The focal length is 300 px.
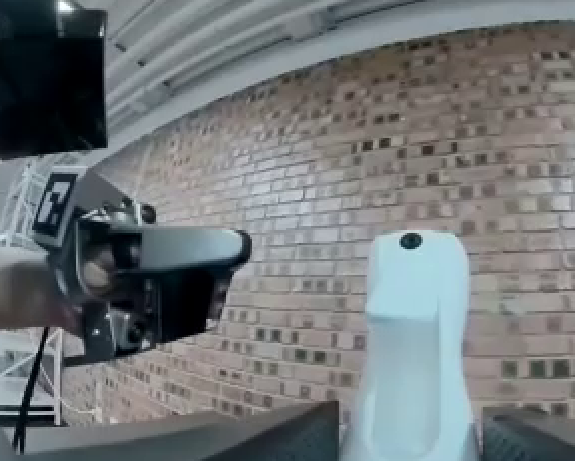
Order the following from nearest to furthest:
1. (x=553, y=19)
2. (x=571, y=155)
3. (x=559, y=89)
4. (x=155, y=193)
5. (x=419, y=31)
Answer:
(x=571, y=155)
(x=559, y=89)
(x=553, y=19)
(x=419, y=31)
(x=155, y=193)

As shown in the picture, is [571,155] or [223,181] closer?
[571,155]

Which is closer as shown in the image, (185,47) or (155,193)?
(185,47)

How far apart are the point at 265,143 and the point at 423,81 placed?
2.530ft

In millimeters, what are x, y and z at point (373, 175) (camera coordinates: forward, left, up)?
(1059, -297, 202)

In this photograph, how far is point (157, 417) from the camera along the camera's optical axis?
4.533 feet

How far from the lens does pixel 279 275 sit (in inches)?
45.73

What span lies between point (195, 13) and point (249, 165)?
0.99m

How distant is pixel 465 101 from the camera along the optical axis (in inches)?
36.91

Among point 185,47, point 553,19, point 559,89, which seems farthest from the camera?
point 185,47

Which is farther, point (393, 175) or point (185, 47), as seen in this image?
point (185, 47)

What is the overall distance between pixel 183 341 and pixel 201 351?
0.457 ft

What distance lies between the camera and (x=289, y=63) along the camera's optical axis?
5.444ft

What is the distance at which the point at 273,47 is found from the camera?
186.0 cm

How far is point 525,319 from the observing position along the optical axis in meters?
0.60

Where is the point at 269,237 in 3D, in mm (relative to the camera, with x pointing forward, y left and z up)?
(1258, 72, -27)

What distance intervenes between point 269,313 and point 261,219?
15.62 inches

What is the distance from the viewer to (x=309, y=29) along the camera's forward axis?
1.62 metres

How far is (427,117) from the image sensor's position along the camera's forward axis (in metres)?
1.01

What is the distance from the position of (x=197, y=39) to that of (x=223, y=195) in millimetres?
951

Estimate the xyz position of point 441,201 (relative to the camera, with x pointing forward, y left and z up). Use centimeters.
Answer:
(86.7, -47.3, 10.1)

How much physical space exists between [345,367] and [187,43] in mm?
1907

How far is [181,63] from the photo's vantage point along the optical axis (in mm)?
1922
